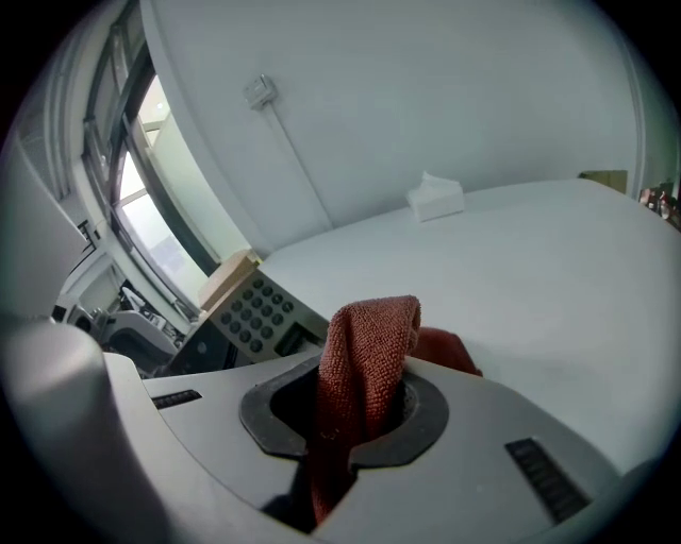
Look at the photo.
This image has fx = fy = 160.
Operator: hey which is further back, the spot at pixel (335, 375) or the spot at pixel (309, 253)
Answer in JSON.
Robot: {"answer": "spot at pixel (309, 253)"}
Operator: Estimate, in the real 3D scene, the distance from the spot at pixel (389, 375) to the spot at pixel (380, 202). Report lengths in centimeters. Answer in JSON.
Robot: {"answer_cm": 49.5}
Operator: I'm wondering how far the spot at pixel (335, 375) is from the spot at pixel (393, 262). Report lengths in centimeters. Answer in JSON.
Robot: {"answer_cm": 20.4}
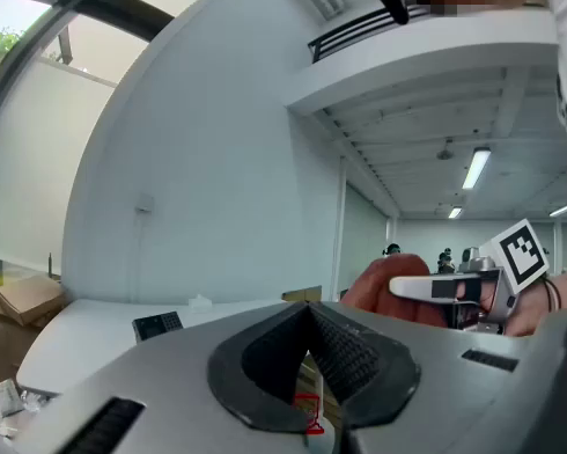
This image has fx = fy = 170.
Operator: hey which is further back, the spot at pixel (367, 104) or the spot at pixel (354, 269)
Answer in JSON.
Robot: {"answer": "spot at pixel (354, 269)"}
Operator: Estimate, in the real 3D scene, the distance from the spot at pixel (228, 181) to the spot at pixel (414, 228). Report lengths in centimeters. Answer in JSON.
Robot: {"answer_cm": 481.2}
Operator: I'm wondering how far the spot at pixel (153, 162) is from the spot at pixel (230, 246). Report lengths in centimeters. Answer in JSON.
Robot: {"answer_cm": 66.3}
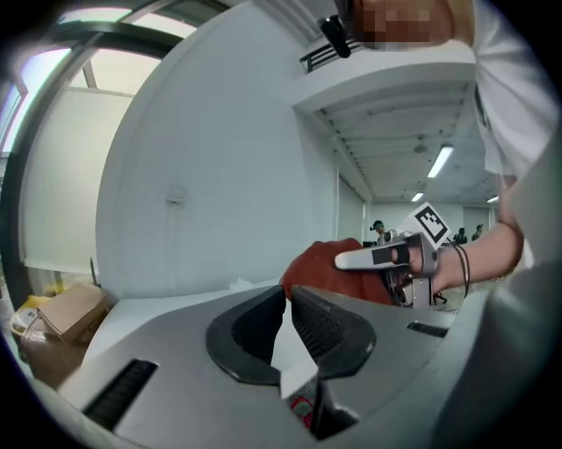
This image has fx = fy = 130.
Operator: hey which is further back, the spot at pixel (341, 227) or the spot at pixel (306, 133)
Answer in JSON.
Robot: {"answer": "spot at pixel (341, 227)"}
Operator: Estimate, in the real 3D scene, the distance from the spot at pixel (341, 227) to the spot at pixel (390, 261). Report lengths in centimeters. Answer in JSON.
Robot: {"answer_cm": 268.4}
Operator: I'm wondering how far the spot at pixel (335, 223) is from the spot at pixel (261, 249). Report lengths in centimeters. Answer in JSON.
Robot: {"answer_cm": 136.3}
